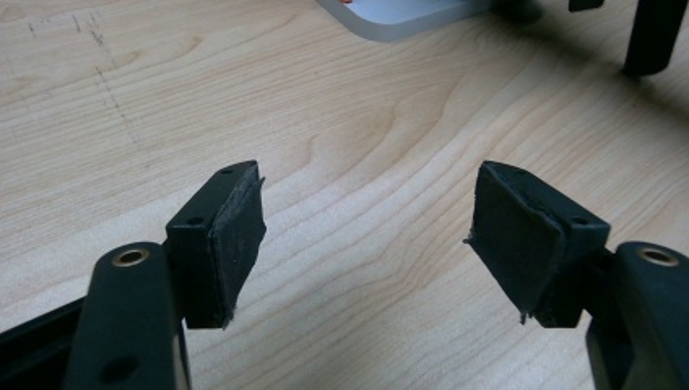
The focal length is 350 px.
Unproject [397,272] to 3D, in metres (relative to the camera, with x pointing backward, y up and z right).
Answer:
(-0.137, -0.030, 0.020)

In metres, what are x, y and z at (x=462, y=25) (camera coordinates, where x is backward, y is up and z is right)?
(-0.251, 0.122, 0.084)

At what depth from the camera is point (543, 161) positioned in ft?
0.603

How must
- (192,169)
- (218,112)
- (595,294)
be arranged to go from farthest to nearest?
1. (218,112)
2. (192,169)
3. (595,294)

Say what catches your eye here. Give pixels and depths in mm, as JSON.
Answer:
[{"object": "white tray", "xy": [407, 17], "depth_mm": 227}]

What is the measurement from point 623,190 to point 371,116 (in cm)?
13.5

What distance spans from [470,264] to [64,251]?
0.501 ft

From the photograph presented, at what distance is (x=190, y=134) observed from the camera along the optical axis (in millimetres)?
161

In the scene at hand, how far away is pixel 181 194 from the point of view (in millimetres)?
143

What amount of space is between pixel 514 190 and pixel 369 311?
0.227 feet

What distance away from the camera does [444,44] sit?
0.233 meters

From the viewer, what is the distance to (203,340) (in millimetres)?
115

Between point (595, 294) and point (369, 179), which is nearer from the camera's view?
point (595, 294)

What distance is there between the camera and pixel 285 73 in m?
0.194

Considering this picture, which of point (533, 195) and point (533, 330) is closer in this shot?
point (533, 195)

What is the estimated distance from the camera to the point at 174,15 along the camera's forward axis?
0.688 feet

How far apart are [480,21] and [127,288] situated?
11.02 inches

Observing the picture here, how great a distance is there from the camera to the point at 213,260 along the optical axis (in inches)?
2.77
